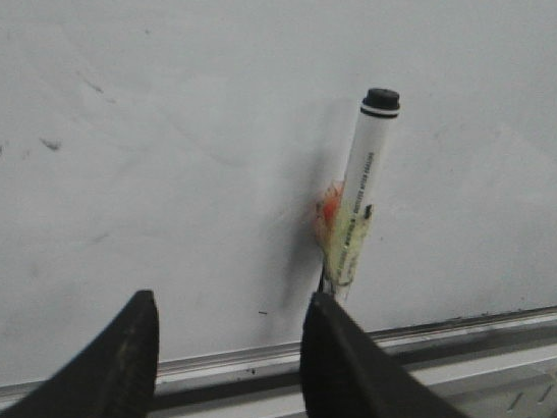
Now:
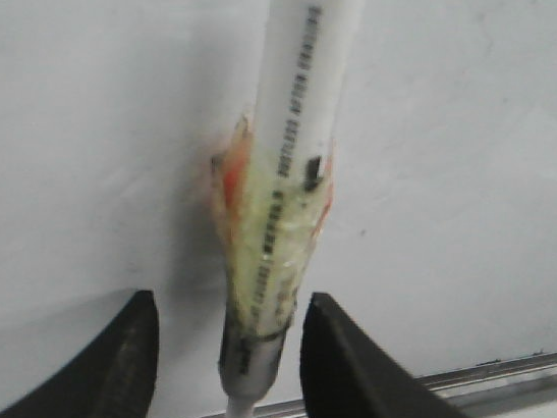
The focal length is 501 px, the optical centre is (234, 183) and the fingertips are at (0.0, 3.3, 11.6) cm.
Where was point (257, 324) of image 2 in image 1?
[339, 277]
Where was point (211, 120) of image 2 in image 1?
[316, 187]
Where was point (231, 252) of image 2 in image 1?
[328, 246]
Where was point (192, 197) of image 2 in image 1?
[305, 221]
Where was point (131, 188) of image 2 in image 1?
[279, 218]
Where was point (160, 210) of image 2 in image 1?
[290, 227]
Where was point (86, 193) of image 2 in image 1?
[262, 221]
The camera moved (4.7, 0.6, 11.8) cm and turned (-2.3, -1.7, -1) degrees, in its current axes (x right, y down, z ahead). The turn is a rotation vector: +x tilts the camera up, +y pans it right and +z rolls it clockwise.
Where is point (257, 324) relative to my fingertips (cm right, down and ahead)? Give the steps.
In image 1: (339, 277)
Lens distortion: small
Without the rotation = (339, 277) rotated by (2.3, 1.7, 1) degrees = (352, 259)
Disparity in x = 352 - 257 = 95 px
Pixels from centre = 352 - 234 = 118 px
Depth = (focal length × move right - pixels from centre × move ahead) / disparity = (501 × 4.7 - 118 × 11.8) / 95 = (2354.7 - 1392.4) / 95 = 962.3 / 95 = 10.1 cm
Right of the camera = (x - centre x) × depth / focal length = (257 - 234) × 10.1 / 501 = 0.5 cm
Down from the camera = (y - centre y) × depth / focal length = (324 - 183) × 10.1 / 501 = 2.8 cm
From the fingertips = (right, down, depth) - fingertips = (0.5, 2.8, 10.1) - (0.0, 3.3, 11.6) = (0.5, -0.5, -1.5) cm
Is that point where the fingertips would close? maybe
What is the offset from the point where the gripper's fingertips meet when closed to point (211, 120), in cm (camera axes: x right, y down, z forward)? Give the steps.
In image 1: (316, 187)
Lens distortion: small
Without the rotation = (316, 187) rotated by (2.3, 1.7, 1) degrees = (331, 168)
Disparity in x = 331 - 211 = 120 px
Pixels from centre = 331 - 234 = 97 px
Depth = (focal length × move right - pixels from centre × move ahead) / disparity = (501 × 4.7 - 97 × 11.8) / 120 = (2354.7 - 1144.6) / 120 = 1210.1 / 120 = 10.1 cm
Right of the camera = (x - centre x) × depth / focal length = (211 - 234) × 10.1 / 501 = -0.5 cm
Down from the camera = (y - centre y) × depth / focal length = (120 - 183) × 10.1 / 501 = -1.3 cm
From the fingertips = (right, down, depth) - fingertips = (-0.5, -1.3, 10.1) - (0.0, 3.3, 11.6) = (-0.5, -4.6, -1.5) cm
Is that point where the fingertips would close? no
